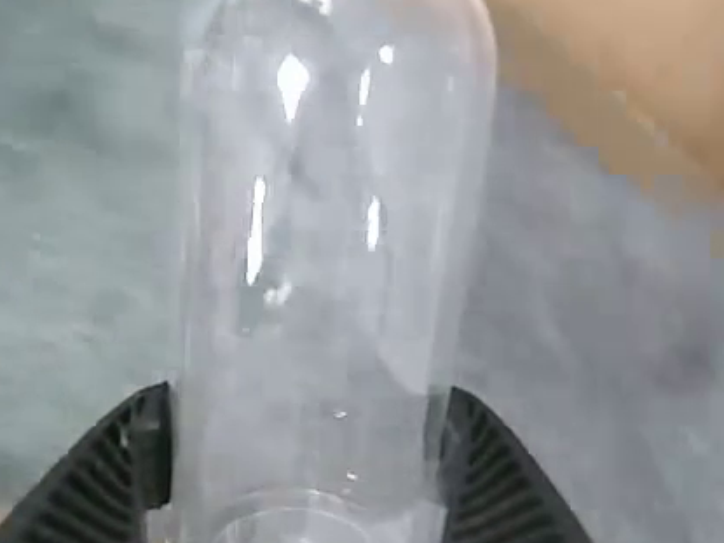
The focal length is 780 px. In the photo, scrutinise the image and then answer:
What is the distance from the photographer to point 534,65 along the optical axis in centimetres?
23.3

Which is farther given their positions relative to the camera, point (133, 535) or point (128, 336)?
point (128, 336)

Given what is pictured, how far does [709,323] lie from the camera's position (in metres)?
0.248

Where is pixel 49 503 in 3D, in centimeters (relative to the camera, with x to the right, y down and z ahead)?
(-3.9, 2.9, 9.7)

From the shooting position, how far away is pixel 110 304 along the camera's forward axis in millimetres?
227

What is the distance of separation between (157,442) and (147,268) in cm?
12.1

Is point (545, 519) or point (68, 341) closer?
point (545, 519)

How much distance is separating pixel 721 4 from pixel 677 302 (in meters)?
0.089

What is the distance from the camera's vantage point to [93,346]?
0.748ft

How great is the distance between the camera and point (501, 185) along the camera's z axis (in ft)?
0.777

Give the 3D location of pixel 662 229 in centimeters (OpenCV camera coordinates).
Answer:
(9.1, -1.3, 24.3)

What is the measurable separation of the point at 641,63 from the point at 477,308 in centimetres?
8.7

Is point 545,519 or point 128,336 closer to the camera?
point 545,519

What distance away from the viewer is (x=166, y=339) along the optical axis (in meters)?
0.231

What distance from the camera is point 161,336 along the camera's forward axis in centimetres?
23.0

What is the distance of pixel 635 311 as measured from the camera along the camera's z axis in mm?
245

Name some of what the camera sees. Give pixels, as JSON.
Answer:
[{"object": "clear bottle", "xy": [328, 201]}]

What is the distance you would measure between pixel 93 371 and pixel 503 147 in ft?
0.452
